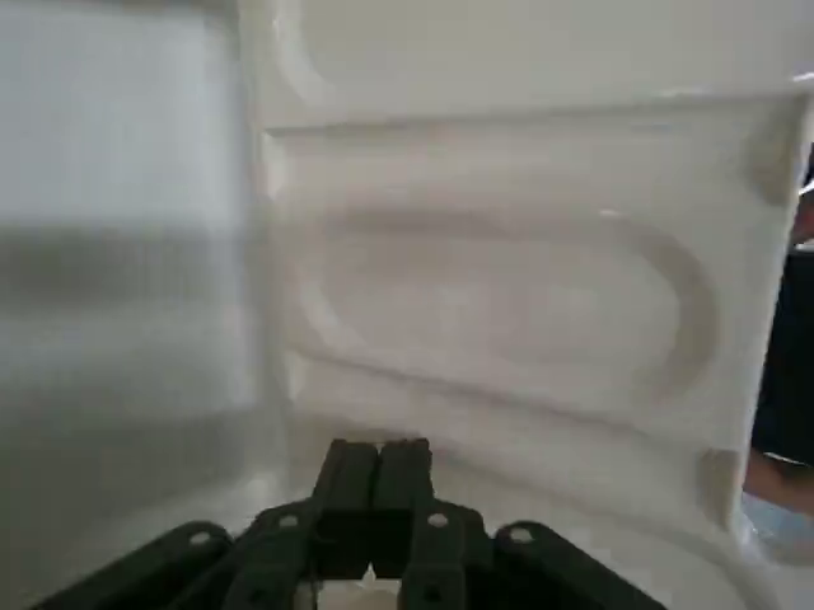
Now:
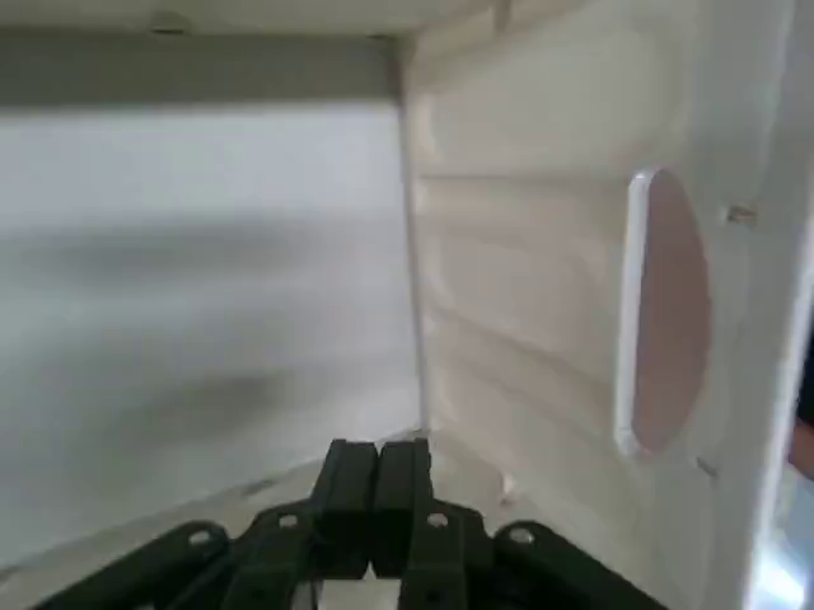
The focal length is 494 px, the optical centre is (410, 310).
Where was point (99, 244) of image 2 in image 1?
out of view
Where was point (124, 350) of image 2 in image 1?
out of view
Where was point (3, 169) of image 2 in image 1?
out of view
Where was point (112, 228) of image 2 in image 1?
out of view
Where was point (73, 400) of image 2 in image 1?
out of view
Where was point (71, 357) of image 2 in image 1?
out of view
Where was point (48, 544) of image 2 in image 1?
out of view
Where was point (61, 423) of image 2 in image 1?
out of view
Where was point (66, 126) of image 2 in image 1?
out of view
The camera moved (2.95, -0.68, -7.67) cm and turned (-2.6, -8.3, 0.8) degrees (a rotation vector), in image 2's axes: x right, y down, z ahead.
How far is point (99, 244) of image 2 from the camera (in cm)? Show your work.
Same point in image 1: out of view, so can't triangulate
Depth by eye ≈ 22.4 cm
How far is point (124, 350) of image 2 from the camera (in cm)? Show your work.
Same point in image 1: out of view, so can't triangulate
Depth by eye ≈ 23.9 cm
